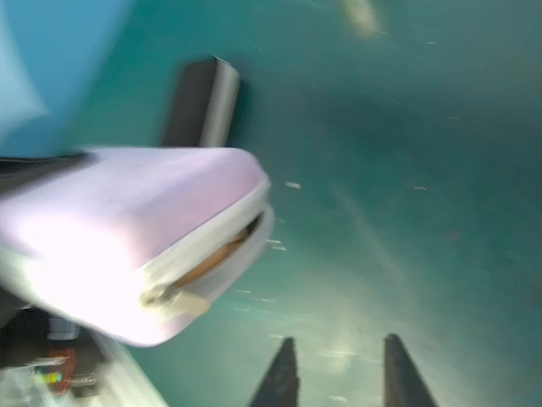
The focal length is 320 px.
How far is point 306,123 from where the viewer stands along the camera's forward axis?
0.346 metres

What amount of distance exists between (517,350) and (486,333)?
22 mm

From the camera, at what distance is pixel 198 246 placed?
112mm

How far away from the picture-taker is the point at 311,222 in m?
0.321

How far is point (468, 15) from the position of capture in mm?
268

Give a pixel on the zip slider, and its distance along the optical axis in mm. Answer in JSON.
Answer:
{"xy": [158, 298], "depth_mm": 108}

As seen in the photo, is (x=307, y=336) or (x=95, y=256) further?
(x=307, y=336)

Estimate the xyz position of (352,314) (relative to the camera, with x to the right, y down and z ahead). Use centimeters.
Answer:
(7.6, 9.2, 28.0)

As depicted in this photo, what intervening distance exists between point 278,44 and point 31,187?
0.307 metres

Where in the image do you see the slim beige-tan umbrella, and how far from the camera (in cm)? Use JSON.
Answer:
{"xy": [223, 257], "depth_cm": 12.3}

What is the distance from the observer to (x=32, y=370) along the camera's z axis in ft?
1.446

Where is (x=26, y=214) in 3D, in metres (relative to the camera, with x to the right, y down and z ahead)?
(-0.094, 0.003, 0.148)

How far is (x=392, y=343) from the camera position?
95 millimetres

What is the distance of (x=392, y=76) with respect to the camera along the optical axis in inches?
11.79

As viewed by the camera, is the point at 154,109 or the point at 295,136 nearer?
the point at 295,136

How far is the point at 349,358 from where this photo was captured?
275 mm

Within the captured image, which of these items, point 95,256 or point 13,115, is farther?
point 13,115

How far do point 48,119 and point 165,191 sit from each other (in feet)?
2.291

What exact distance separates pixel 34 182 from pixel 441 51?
32.1 cm
